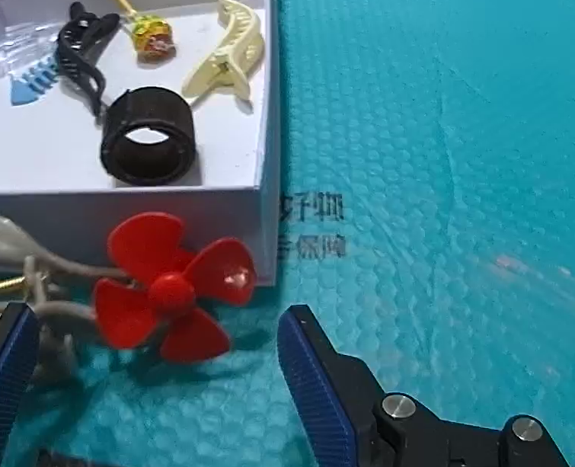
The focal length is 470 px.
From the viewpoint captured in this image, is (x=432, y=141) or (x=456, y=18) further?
(x=456, y=18)

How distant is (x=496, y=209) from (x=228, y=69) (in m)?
0.154

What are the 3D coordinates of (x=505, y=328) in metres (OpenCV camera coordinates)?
(0.088, 0.038, 0.170)

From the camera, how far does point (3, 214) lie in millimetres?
150

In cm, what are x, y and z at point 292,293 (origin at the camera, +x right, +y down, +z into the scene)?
(0.2, 2.3, 18.3)

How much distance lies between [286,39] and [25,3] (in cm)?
20.5

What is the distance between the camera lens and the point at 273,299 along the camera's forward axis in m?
0.182

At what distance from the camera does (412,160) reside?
0.217 m

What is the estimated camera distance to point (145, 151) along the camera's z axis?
198mm

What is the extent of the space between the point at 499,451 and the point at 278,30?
26.6cm

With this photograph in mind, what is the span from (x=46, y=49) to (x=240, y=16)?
148 millimetres

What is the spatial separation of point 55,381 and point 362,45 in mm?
244

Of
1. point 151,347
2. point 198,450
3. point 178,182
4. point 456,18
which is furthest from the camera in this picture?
point 456,18

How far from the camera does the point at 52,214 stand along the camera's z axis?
14.7 centimetres

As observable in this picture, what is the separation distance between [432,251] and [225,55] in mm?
142

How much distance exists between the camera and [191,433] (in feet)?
0.501

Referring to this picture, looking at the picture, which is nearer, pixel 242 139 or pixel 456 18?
pixel 242 139

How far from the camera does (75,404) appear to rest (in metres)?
0.157

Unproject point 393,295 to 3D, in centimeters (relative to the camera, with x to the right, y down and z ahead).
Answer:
(4.2, 2.4, 18.1)

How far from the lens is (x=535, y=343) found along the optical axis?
166 millimetres

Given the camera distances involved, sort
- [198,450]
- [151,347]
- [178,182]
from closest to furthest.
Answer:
[198,450] → [151,347] → [178,182]

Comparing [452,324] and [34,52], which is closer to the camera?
[452,324]

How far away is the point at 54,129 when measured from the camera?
0.789 feet
